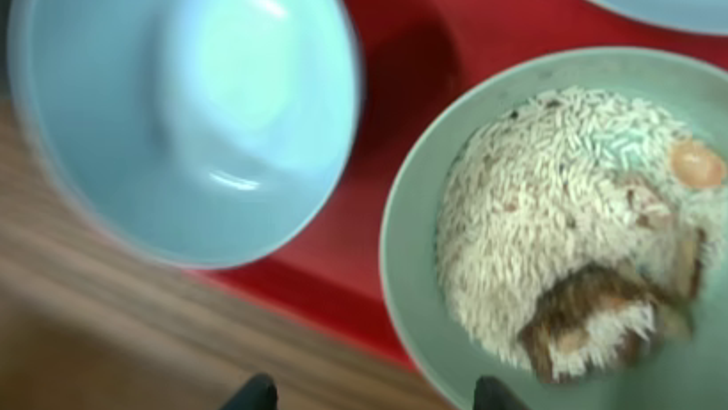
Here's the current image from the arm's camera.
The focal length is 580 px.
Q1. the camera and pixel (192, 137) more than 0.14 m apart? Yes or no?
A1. Yes.

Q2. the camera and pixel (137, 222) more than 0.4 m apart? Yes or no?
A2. No.

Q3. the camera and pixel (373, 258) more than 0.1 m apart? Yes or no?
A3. Yes.

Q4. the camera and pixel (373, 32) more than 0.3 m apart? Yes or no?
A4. No.

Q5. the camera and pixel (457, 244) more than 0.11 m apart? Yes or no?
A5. Yes.

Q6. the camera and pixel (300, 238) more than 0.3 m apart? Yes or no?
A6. No.

